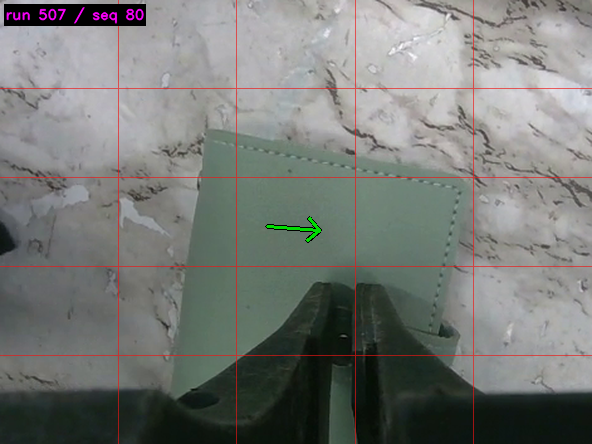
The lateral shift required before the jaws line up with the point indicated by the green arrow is 0.8 centimetres left.
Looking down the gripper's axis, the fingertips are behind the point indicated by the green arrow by 1.5 centimetres.
